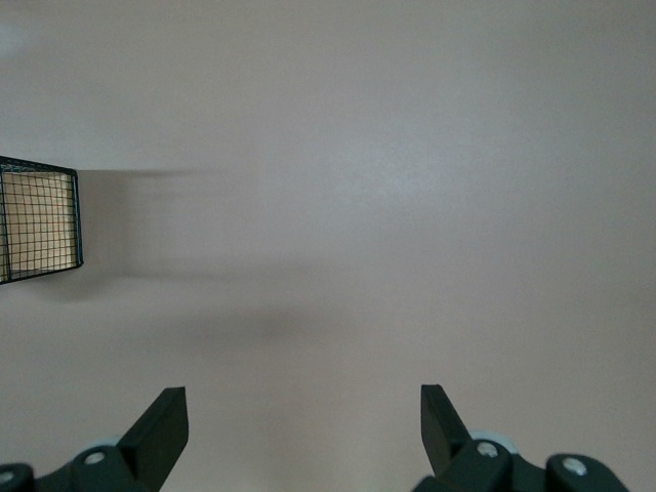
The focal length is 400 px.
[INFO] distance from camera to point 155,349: 661 millimetres
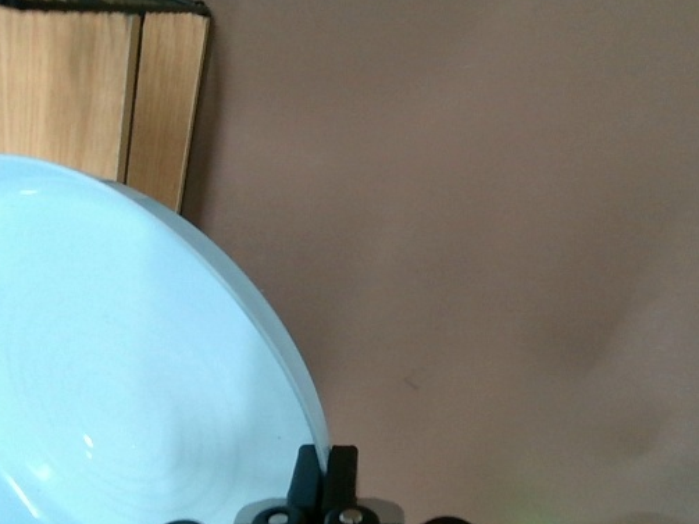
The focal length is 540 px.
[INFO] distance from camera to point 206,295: 162 millimetres
